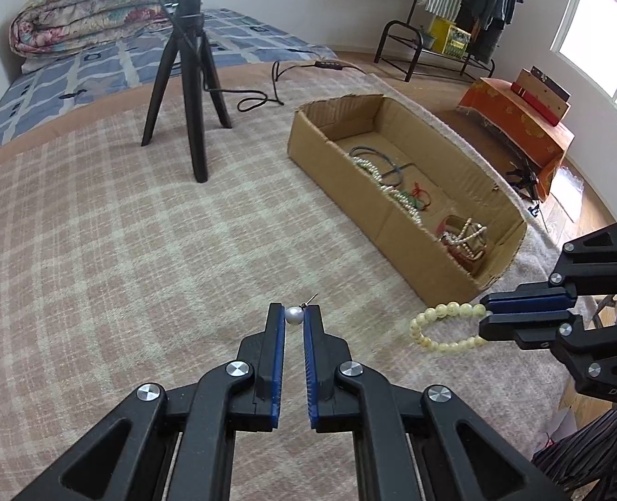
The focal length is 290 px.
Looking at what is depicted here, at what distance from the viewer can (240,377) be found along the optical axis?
2.97 inches

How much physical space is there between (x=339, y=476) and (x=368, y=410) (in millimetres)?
150

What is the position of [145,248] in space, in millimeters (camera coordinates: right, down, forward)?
(-142, -1, 223)

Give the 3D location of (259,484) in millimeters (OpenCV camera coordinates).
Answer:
(-30, 158, 143)

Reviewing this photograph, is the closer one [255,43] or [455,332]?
[455,332]

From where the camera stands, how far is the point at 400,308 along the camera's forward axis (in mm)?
242

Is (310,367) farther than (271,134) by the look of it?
No

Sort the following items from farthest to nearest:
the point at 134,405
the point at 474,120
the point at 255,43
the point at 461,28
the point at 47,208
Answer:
the point at 461,28 → the point at 474,120 → the point at 255,43 → the point at 47,208 → the point at 134,405

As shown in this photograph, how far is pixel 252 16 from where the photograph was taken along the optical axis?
1219mm

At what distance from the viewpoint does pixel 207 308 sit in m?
0.21

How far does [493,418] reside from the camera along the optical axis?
7.61 inches

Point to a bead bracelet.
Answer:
(444, 329)

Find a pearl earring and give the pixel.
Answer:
(294, 314)

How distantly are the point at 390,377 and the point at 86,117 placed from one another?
525 mm

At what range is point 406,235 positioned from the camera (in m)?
0.23

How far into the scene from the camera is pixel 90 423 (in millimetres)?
132

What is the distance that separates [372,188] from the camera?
237 mm

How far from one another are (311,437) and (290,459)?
0.02m

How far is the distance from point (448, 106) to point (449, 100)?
14.9cm
